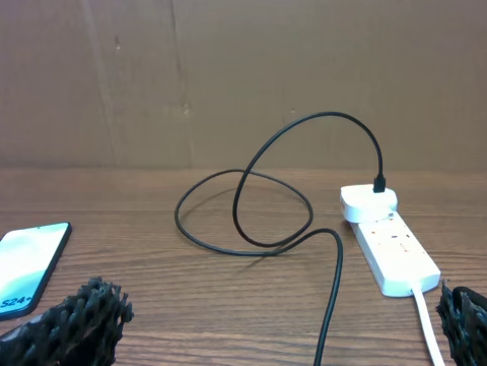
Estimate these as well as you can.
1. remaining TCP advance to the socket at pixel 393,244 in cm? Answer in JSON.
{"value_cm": 24.4}
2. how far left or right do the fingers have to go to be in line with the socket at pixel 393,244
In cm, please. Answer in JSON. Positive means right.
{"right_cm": 11.9}
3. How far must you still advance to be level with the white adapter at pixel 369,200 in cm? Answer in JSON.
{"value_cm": 29.6}
